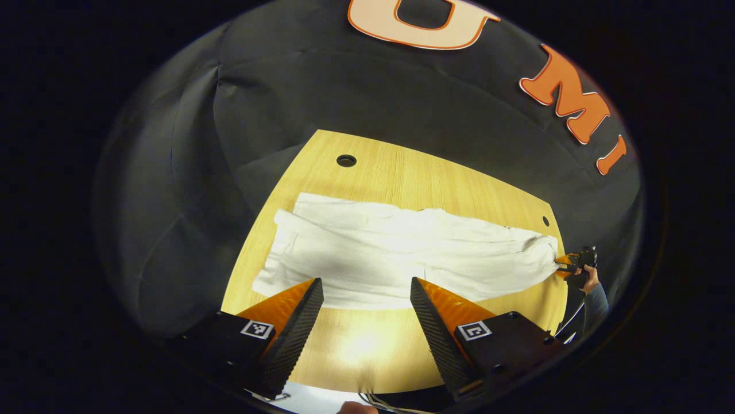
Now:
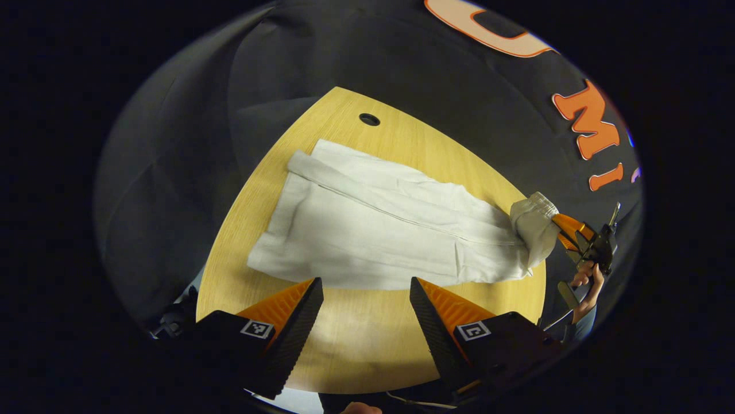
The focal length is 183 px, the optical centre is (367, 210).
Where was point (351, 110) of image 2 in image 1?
[330, 154]
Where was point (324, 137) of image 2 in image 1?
[304, 188]
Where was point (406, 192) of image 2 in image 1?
[376, 227]
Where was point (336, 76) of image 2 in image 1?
[313, 120]
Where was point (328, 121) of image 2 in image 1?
[308, 171]
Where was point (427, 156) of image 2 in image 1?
[405, 184]
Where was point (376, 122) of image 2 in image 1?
[353, 161]
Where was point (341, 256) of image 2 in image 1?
hidden
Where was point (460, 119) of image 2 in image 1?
[438, 137]
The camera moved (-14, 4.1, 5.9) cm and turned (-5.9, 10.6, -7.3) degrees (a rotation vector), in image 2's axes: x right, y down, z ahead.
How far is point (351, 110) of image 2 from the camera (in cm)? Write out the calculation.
Same point in image 1: (330, 154)
Lens distortion: too large to triangulate
Depth ~ 44.0 cm
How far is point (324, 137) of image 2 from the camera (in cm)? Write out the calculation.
Same point in image 1: (304, 188)
Lens distortion: too large to triangulate
Depth ~ 34.9 cm
